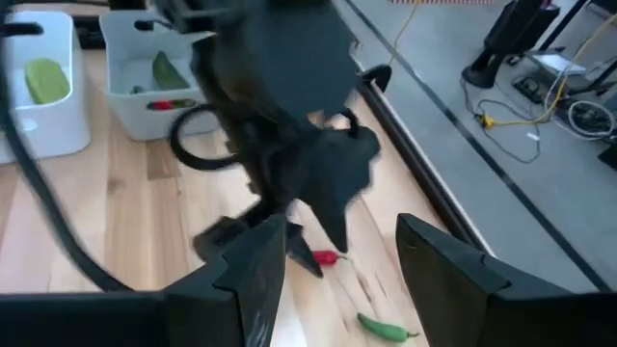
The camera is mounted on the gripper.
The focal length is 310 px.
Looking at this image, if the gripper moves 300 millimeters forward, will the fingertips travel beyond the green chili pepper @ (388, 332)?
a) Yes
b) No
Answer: a)
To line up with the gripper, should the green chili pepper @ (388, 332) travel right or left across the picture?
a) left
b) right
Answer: a)
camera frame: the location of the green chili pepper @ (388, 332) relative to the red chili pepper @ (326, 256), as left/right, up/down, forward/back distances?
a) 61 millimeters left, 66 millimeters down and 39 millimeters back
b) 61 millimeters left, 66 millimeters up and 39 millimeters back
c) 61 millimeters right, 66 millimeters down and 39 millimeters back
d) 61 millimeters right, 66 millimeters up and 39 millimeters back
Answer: c)
